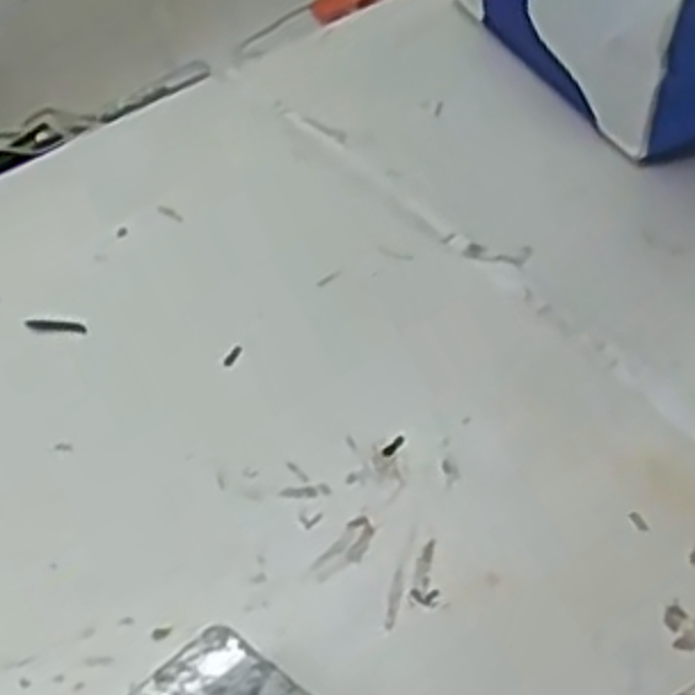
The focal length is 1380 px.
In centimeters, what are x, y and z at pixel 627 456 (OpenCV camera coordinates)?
(12.9, 5.0, 63.5)

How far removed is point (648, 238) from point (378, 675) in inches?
11.96

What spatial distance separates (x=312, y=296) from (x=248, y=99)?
6.86 inches

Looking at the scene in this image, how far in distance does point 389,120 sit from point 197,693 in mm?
409

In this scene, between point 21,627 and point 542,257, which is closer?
point 21,627

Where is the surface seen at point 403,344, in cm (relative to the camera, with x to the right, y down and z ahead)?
(2.7, -0.2, 67.6)

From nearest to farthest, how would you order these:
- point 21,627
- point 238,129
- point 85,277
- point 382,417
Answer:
1. point 21,627
2. point 382,417
3. point 85,277
4. point 238,129

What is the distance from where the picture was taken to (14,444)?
62.8 cm

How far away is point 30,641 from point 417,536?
0.16 m

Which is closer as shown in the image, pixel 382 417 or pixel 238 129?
pixel 382 417

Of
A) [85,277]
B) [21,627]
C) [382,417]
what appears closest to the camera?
[21,627]

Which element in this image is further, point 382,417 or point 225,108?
point 225,108

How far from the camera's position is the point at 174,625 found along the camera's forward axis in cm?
56.2

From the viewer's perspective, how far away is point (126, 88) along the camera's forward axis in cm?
88.6

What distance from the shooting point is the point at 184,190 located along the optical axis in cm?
76.1

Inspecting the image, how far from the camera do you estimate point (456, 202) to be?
0.76m

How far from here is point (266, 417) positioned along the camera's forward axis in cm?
64.5

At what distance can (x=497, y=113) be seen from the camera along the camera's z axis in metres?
0.82

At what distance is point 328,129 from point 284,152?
0.115 feet

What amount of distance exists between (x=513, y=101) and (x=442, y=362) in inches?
9.22

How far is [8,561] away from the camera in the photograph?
1.913 feet

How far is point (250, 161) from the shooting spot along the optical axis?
784mm

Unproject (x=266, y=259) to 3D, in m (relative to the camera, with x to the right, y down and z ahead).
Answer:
(-0.042, -0.046, 0.729)
